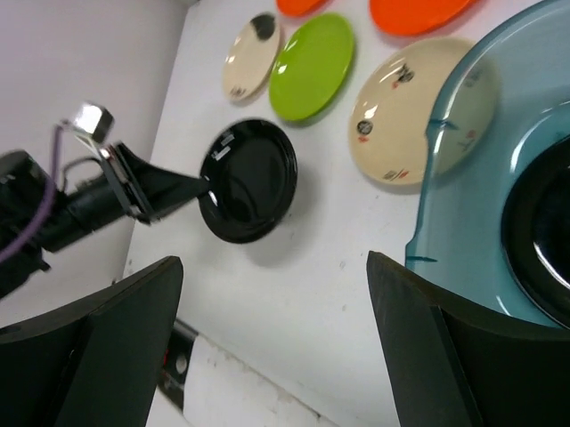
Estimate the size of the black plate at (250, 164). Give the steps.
Real span ≈ 14.5 cm
Edge pixels: (246, 242), (250, 119)
Span in pixels = √((250 - 246)² + (242 - 119)²) = 123 px
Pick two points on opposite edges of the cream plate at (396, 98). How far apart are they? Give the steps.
Real span ≈ 14.9 cm
Edge pixels: (374, 178), (427, 39)
Span in pixels = √((427 - 374)² + (178 - 39)²) = 149 px
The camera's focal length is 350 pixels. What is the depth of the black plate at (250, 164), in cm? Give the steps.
Distance from the camera = focal length × real span / span in pixels = 350 × 14.5 / 123 = 41.3 cm
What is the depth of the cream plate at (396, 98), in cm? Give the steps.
Distance from the camera = focal length × real span / span in pixels = 350 × 14.9 / 149 = 35.0 cm
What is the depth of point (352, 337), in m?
0.36
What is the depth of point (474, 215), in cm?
29.8
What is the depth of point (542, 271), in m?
0.23
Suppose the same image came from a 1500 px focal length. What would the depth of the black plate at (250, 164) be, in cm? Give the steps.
Distance from the camera = focal length × real span / span in pixels = 1500 × 14.5 / 123 = 176.8 cm
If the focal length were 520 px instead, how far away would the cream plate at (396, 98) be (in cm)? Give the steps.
Distance from the camera = focal length × real span / span in pixels = 520 × 14.9 / 149 = 52.0 cm
